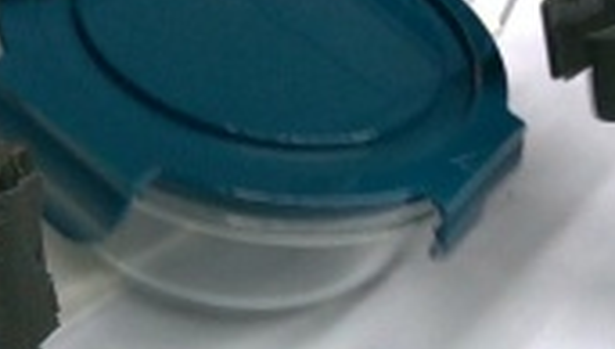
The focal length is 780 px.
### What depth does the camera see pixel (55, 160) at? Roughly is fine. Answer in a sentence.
The z-distance from the camera to pixel (55, 160) is 178mm.

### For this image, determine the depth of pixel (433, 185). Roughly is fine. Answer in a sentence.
Pixel (433, 185) has a depth from the camera of 194mm.

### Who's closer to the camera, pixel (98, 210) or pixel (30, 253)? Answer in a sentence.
From the camera's viewpoint, the closer of pixel (98, 210) and pixel (30, 253) is pixel (30, 253).

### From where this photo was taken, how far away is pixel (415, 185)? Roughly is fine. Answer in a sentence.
Pixel (415, 185) appears at a camera distance of 192mm.

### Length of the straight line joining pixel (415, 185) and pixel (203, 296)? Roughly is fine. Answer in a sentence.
distance from pixel (415, 185) to pixel (203, 296) is roughly 76mm

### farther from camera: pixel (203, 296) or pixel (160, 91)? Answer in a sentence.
Between pixel (160, 91) and pixel (203, 296), the one that lies farther from the camera is pixel (203, 296).

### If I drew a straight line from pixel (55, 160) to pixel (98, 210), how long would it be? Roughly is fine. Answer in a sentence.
The estimated distance from pixel (98, 210) to pixel (55, 160) is 16mm.

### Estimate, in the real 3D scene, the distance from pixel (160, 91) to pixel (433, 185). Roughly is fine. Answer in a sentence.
Measured in 3D, the distance from pixel (160, 91) to pixel (433, 185) is 71mm.

